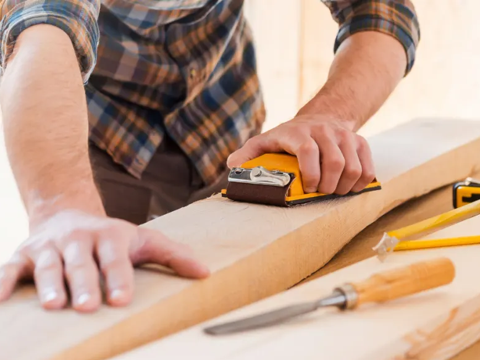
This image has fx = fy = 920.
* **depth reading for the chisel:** 85.7 cm
